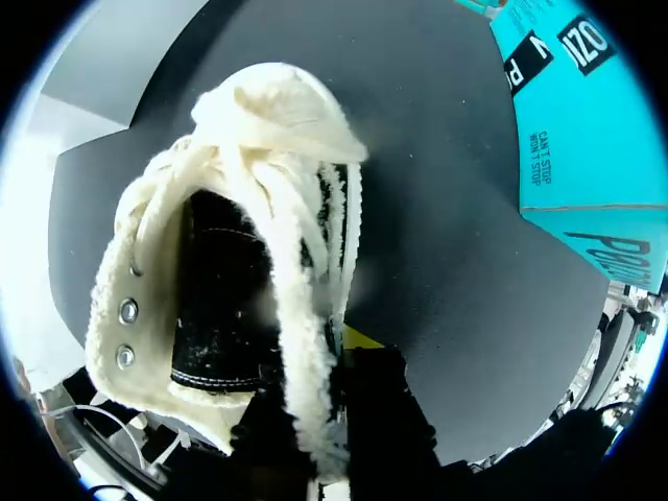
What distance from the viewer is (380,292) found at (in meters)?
0.144

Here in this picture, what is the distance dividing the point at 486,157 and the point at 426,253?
0.317 feet

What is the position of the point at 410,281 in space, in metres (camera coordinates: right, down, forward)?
(0.051, 0.023, 0.143)

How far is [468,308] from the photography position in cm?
14.6

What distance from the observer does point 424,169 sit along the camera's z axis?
13.6 centimetres

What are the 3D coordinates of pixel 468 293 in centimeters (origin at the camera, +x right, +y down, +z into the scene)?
(10.2, 3.5, 14.4)

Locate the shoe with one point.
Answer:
[235,219]

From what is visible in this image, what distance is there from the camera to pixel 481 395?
6.15 inches

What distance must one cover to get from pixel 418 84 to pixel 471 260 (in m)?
0.144

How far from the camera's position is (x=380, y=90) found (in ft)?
0.425

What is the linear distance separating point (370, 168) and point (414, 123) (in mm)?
51

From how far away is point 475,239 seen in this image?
0.140 meters

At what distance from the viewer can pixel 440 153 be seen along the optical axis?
0.441ft

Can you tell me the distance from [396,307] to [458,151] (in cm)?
12.4

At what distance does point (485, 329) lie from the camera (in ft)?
0.485
